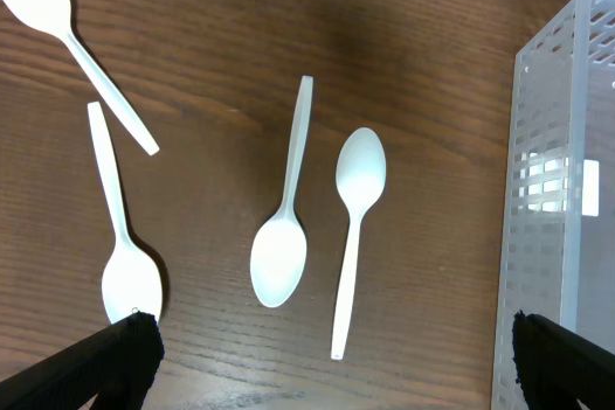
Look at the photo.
Prompt: If the gripper moves to the left, does it get farther from the white container located at (x=603, y=270)?
Options: No | Yes
Response: Yes

Prompt: The white plastic spoon located at (x=40, y=7) stays put; if you carried the white container located at (x=603, y=270) there, would you move it right or left across the image?
Options: left | right
Response: left

Prompt: Should the gripper move down or up in the image if it needs to close in on the white plastic spoon located at (x=40, y=7)?
Options: down | up
Response: up

Prompt: Would the fingertips go beyond being level with the white plastic spoon located at (x=40, y=7) if the gripper moved 600 mm the way it points?
Options: Yes | No
Response: Yes

